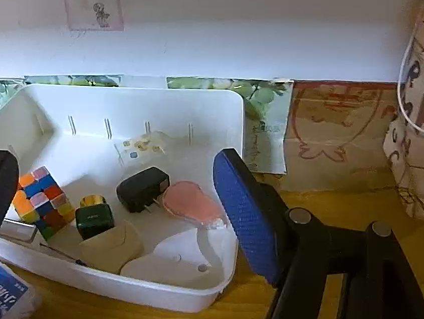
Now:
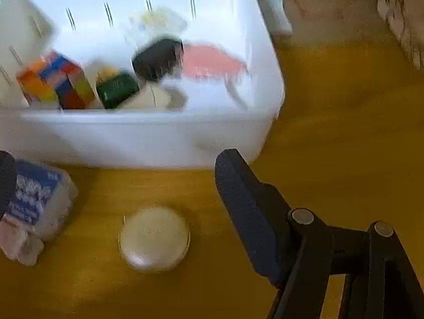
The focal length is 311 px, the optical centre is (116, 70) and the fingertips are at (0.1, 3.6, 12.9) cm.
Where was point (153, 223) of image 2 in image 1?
out of view
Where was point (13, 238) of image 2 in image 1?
out of view
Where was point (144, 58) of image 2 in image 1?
[129, 188]
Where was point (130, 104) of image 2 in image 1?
[100, 239]
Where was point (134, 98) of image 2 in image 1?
[107, 232]
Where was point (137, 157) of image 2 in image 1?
[96, 285]
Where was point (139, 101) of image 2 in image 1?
[110, 237]
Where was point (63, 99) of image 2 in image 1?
[44, 216]
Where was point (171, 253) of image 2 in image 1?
out of view
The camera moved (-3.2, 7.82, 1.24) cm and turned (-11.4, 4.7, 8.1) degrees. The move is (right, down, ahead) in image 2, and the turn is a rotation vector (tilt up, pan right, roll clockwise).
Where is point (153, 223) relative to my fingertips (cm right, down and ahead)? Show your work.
In image 1: out of view, so can't triangulate
Depth by eye ≈ 21.3 cm
Right of the camera ≈ 2.8 cm
Down from the camera ≈ 11.5 cm
Offset = (right, down, depth) - fingertips = (2.8, 11.5, 21.3) - (0.1, 3.6, 12.9) = (2.7, 7.9, 8.4) cm
Between the fingers? no
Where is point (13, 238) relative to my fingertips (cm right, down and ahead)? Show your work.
In image 1: out of view, so can't triangulate
Depth by eye ≈ 21.2 cm
Right of the camera ≈ -8.3 cm
Down from the camera ≈ 13.4 cm
Offset = (right, down, depth) - fingertips = (-8.3, 13.4, 21.2) - (0.1, 3.6, 12.9) = (-8.4, 9.8, 8.3) cm
Between the fingers? no
